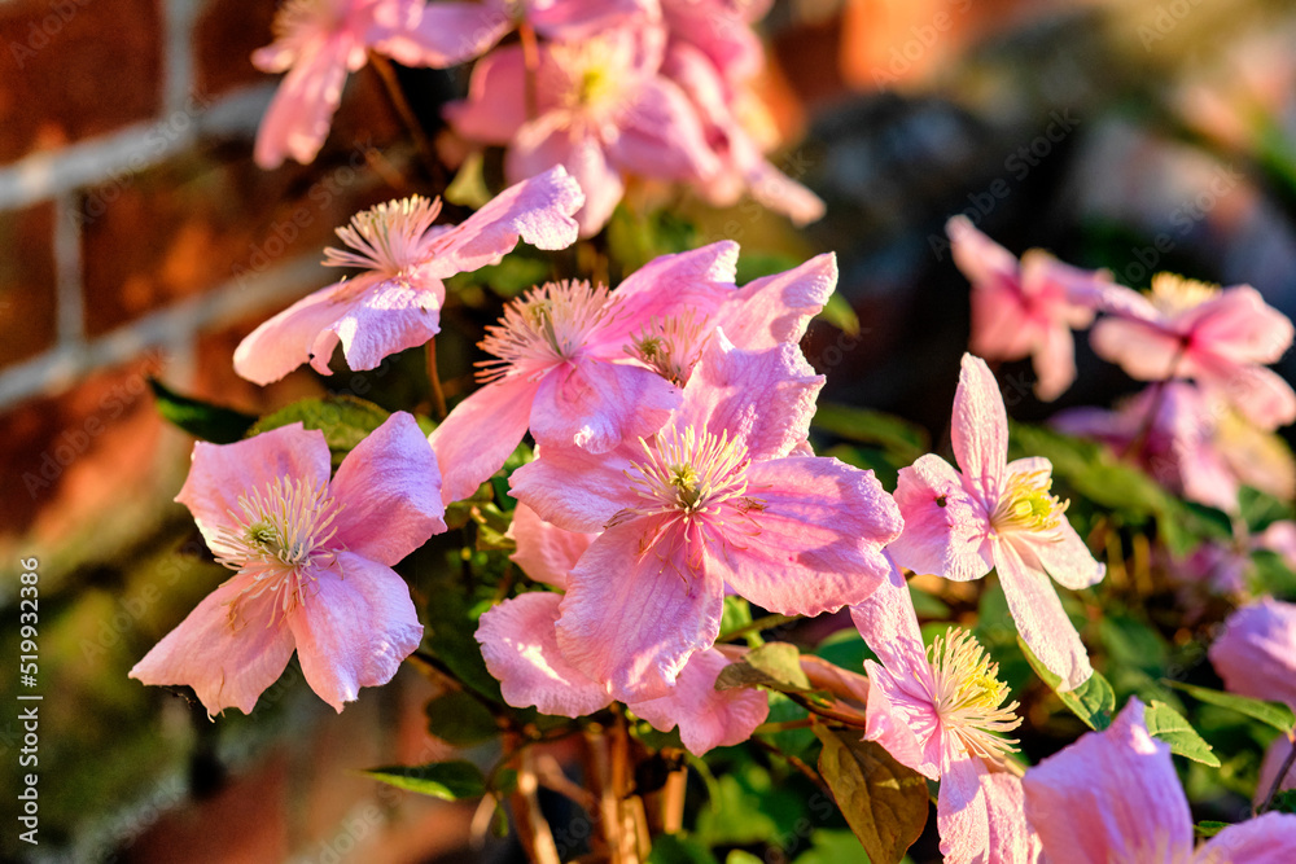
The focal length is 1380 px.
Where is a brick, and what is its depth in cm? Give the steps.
Pixel: (210, 227)
Opposite edges: (83, 266), (373, 175)
Apparent span = √((373 - 83)² + (266 - 175)²) = 304 px
True span ≈ 13.0 cm
Distance from the camera = focal length · true span / apparent span = 1380 · 13.0 / 304 = 59.0 cm
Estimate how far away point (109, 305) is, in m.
0.567
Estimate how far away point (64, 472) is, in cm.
56.6
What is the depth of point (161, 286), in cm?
58.5
